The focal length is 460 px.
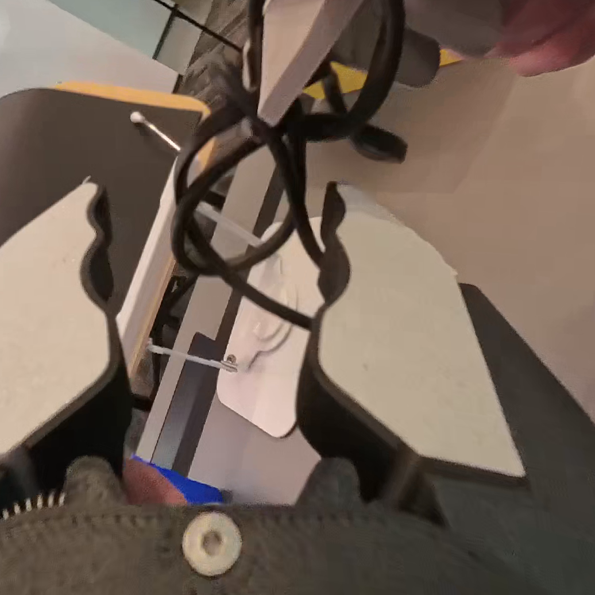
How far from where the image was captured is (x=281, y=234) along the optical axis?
0.15 m

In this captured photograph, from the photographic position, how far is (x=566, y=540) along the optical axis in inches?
2.54

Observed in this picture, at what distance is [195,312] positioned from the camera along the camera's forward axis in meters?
0.71

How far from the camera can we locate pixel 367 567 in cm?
5.4

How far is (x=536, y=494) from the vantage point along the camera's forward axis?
68mm

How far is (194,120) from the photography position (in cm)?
41.7

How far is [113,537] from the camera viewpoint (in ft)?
0.17

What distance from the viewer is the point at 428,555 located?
0.06 m
